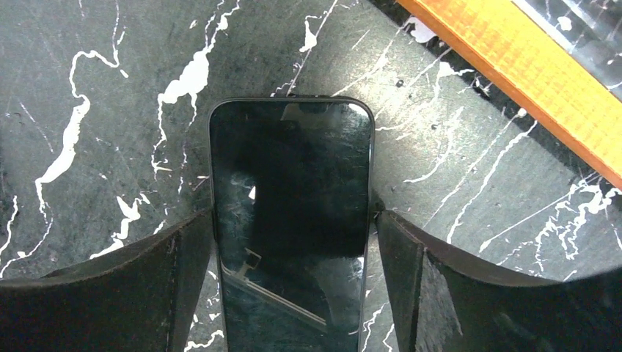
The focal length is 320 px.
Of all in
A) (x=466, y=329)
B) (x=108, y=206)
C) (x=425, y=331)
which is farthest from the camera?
(x=108, y=206)

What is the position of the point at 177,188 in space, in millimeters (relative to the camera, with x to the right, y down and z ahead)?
(-63, 4, 149)

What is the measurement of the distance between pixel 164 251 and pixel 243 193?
2.00 inches

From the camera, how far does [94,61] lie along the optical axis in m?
0.132

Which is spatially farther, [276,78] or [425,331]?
[276,78]

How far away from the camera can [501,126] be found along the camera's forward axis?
0.138m

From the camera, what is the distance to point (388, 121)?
13.8 cm

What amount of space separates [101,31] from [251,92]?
0.213 feet

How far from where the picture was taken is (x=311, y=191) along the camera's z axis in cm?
14.1

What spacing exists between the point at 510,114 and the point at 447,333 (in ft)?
0.343

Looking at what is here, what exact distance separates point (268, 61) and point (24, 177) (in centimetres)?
12.7

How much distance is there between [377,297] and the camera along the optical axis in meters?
0.166

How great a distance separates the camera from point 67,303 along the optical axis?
0.057 metres

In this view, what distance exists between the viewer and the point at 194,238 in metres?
0.121

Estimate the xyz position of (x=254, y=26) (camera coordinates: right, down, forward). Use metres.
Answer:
(-0.023, -0.061, 0.127)

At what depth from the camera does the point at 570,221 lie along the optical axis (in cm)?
15.2

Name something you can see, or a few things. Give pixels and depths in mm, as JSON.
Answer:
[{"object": "phone", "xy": [292, 213], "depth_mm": 144}]

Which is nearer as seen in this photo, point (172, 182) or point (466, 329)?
point (466, 329)
